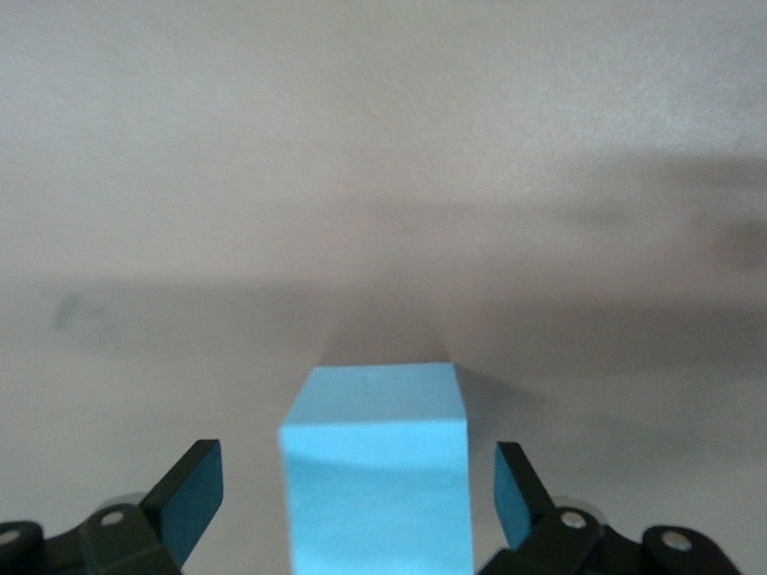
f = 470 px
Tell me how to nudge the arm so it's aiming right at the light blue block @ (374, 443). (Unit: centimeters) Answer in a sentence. Move the gripper 0.6 cm right and 1.6 cm up.
